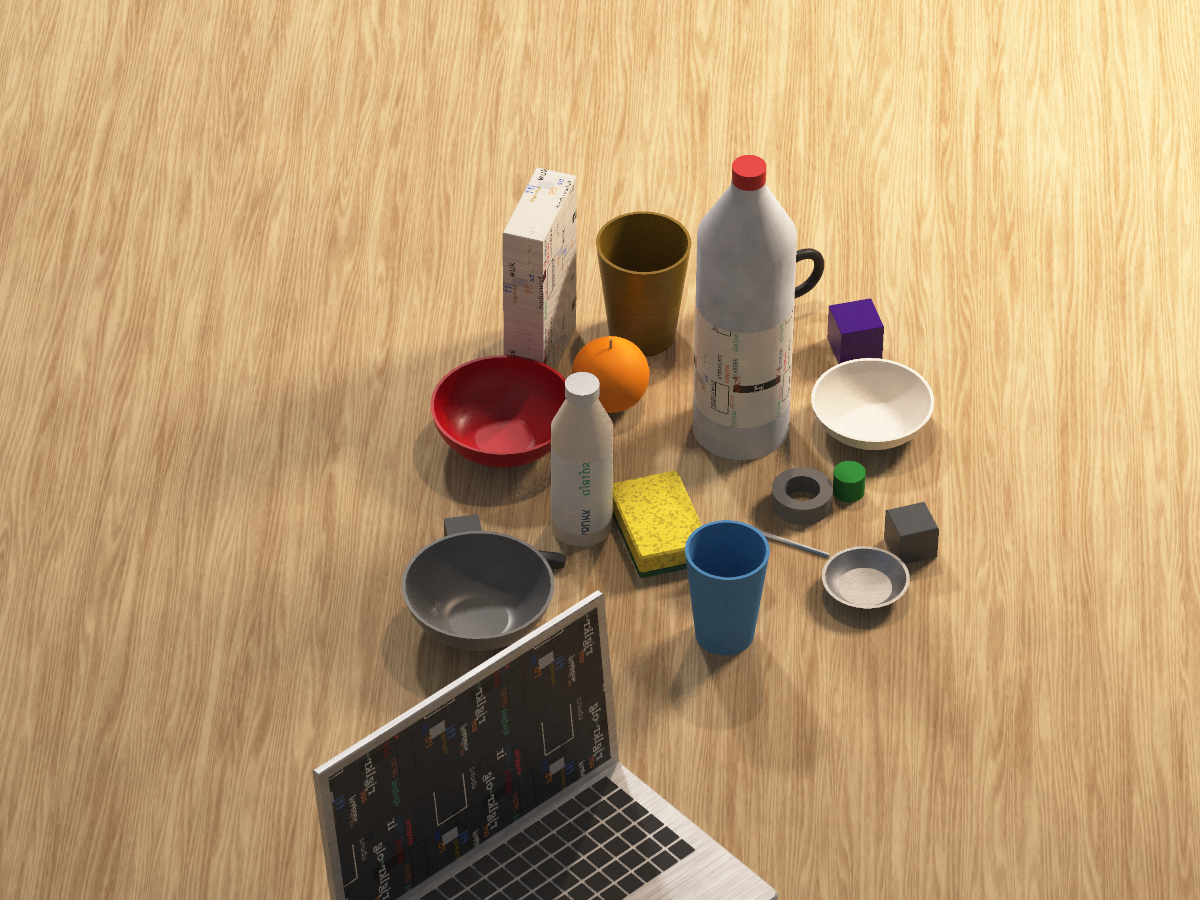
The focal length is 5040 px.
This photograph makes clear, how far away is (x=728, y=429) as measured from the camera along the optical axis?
4.537 metres

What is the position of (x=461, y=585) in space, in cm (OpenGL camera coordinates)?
(-12.2, -11.9, -443.0)

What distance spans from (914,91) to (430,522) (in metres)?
0.760

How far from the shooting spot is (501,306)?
4.709 metres

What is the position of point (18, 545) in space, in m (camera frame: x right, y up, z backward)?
(-0.516, -0.085, -4.476)

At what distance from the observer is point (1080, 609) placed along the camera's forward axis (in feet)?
14.517

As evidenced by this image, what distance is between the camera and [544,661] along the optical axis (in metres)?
4.144

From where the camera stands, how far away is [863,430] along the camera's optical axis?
458.4 centimetres

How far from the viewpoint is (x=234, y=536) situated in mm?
4486

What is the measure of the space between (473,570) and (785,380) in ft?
1.104

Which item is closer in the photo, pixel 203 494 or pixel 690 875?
pixel 690 875

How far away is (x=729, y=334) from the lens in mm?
4458

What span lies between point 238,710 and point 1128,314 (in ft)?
3.127

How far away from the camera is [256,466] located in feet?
14.932

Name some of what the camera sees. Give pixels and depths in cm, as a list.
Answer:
- bottle (581, 465): 441.0 cm
- sponge (655, 521): 446.4 cm

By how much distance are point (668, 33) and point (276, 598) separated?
866 millimetres

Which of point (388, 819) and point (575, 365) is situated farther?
point (575, 365)
